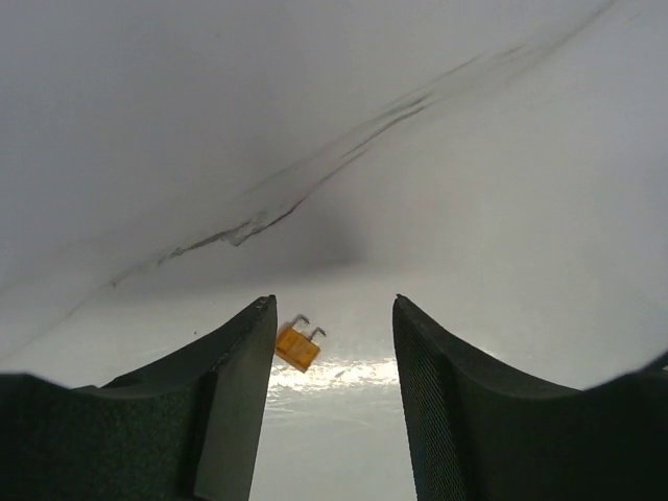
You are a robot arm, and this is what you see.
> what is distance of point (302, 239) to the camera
Roughly 16.5 centimeters.
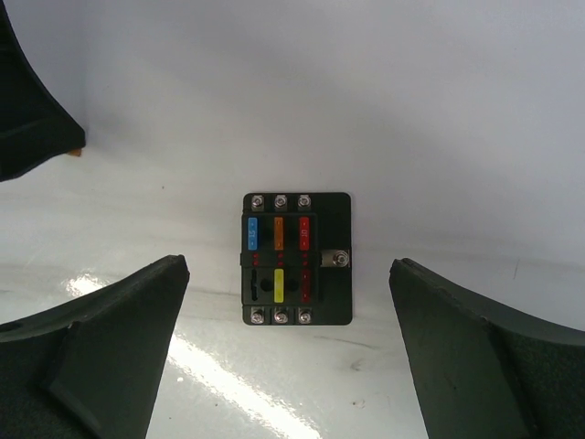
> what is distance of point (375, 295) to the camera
Roughly 23.2 centimeters.
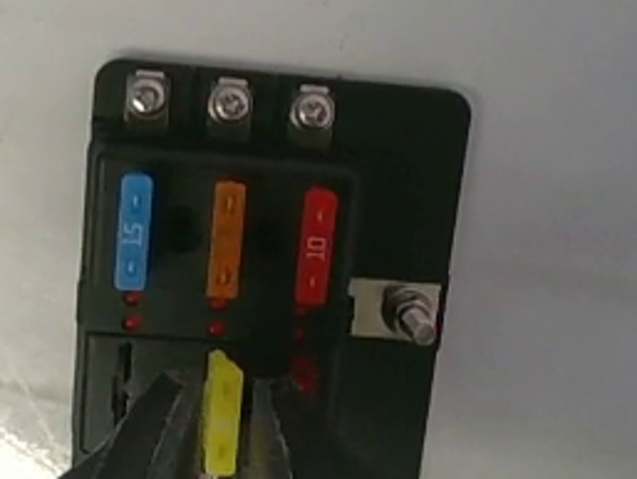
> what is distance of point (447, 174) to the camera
Roughly 18.6 centimeters.
